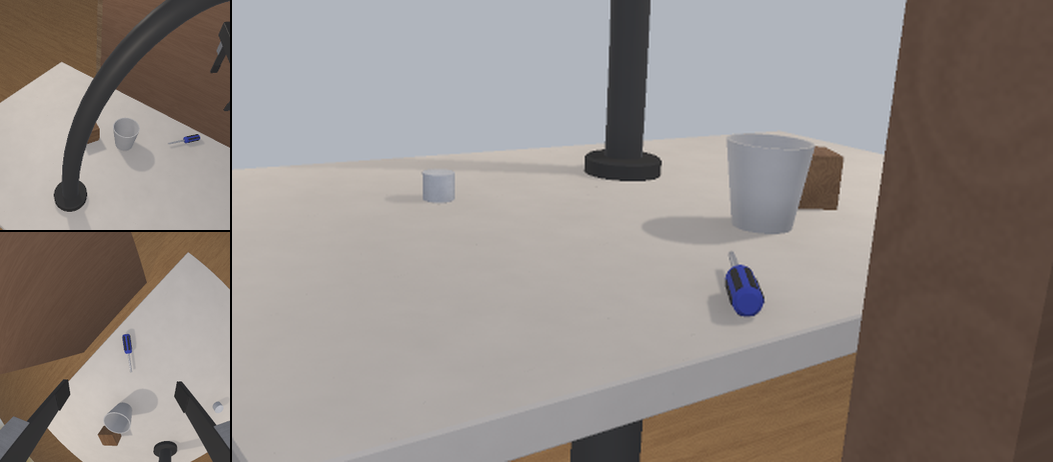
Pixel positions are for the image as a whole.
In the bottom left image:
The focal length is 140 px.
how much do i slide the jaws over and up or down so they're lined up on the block I'd say 4.6cm to the left and 33.1cm down.
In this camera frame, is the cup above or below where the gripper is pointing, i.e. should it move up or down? Down, in the camera frame.
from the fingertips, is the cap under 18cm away no
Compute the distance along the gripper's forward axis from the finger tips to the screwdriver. 26.0cm forward.
